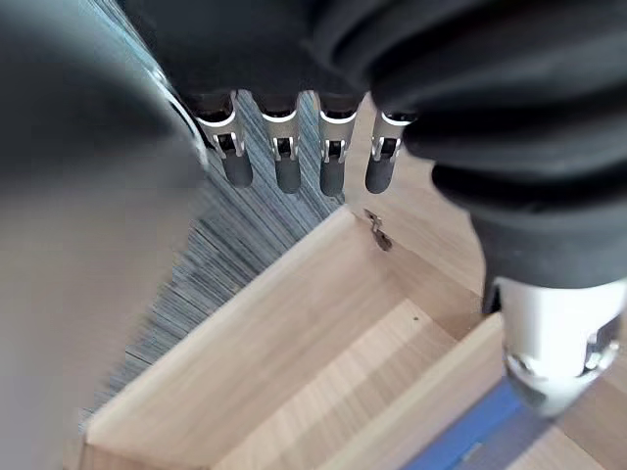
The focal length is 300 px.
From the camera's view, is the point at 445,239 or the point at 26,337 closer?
the point at 26,337

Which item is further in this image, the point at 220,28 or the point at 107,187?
the point at 107,187

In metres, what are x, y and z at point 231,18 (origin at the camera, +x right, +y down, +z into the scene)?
(-0.015, -0.036, 0.048)

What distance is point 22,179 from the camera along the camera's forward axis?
0.102 m

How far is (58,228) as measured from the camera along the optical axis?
0.111 metres

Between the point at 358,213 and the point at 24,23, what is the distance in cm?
59.5

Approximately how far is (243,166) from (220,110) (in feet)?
0.165

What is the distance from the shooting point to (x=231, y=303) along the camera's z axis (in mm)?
703

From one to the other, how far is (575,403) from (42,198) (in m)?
0.555

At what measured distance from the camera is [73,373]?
0.403 ft

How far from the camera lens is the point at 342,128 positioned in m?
0.140

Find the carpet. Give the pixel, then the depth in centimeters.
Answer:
[226,246], 67.7 centimeters

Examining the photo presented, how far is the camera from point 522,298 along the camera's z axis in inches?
2.66

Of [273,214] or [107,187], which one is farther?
[273,214]

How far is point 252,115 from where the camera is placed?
58.8 centimetres

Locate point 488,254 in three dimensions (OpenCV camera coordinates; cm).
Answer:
(3.9, 0.2, 7.0)

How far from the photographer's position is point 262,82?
0.064 m
